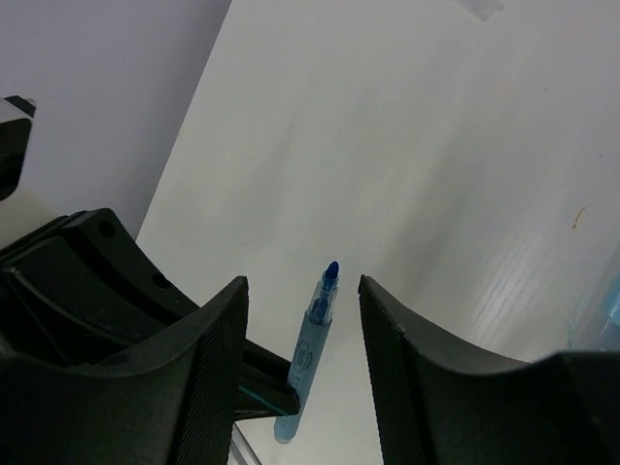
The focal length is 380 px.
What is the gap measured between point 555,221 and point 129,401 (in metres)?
0.244

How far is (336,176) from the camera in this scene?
0.346 meters

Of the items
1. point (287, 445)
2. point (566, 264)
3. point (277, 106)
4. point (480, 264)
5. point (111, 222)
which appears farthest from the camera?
point (277, 106)

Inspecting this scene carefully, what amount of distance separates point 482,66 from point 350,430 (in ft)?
0.943

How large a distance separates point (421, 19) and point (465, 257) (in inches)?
7.96

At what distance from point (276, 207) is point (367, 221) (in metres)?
0.116

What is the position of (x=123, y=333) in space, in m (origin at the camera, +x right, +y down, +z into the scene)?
(-0.071, 0.038, 0.144)

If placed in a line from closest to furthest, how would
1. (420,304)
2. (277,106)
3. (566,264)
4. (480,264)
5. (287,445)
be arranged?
(566,264), (480,264), (420,304), (287,445), (277,106)

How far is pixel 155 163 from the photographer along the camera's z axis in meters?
0.631

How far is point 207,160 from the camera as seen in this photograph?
1.651 ft

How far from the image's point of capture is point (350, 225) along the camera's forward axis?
1.068 ft

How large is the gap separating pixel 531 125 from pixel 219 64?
0.427 m

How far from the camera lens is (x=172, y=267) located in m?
0.515

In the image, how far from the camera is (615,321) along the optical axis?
19.3 centimetres

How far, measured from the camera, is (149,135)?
604 mm

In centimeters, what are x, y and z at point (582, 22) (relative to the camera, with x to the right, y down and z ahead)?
(16.8, -12.9, 23.3)

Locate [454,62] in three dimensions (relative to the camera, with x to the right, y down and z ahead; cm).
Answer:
(11.0, -12.9, 28.7)

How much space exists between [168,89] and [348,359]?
503 mm

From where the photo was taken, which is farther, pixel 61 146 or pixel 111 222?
pixel 61 146

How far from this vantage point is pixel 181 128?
0.572 metres

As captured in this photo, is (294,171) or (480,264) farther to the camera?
(294,171)

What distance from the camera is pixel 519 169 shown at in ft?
0.796

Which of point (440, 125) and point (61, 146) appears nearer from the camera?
point (440, 125)
